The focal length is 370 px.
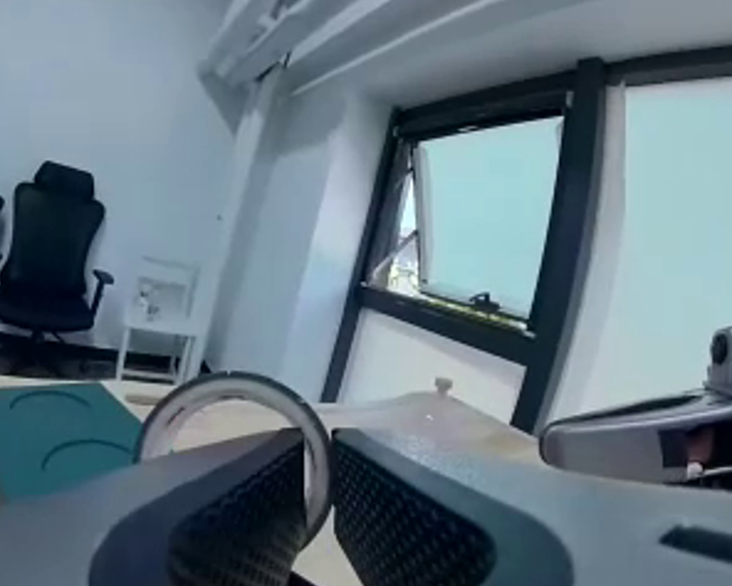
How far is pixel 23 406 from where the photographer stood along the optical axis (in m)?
0.26

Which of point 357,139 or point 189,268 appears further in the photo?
point 189,268

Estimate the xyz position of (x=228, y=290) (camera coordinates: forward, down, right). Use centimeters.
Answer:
(233.7, -0.7, -89.4)

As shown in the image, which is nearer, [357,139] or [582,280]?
[582,280]

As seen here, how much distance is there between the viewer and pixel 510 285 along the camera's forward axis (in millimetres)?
1509

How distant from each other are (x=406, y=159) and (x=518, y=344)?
1040 mm

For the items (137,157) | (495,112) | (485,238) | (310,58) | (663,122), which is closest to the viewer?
(663,122)

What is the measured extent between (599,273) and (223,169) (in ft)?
7.42

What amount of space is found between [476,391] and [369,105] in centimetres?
131.3

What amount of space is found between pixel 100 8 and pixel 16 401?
8.556 feet

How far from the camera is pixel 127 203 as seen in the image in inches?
78.39

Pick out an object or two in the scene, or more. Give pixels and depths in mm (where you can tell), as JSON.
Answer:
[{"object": "box lid", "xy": [58, 433], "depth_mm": 254}, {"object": "thin silver ring", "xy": [236, 382]}]

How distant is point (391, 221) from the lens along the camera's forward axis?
1.76m

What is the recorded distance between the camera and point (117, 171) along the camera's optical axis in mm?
1907

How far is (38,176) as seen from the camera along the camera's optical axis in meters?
1.52

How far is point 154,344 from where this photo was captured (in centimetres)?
229.5

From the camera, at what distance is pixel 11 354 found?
1.58 metres

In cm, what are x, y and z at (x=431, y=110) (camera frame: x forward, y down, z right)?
(156.1, -81.9, 30.9)
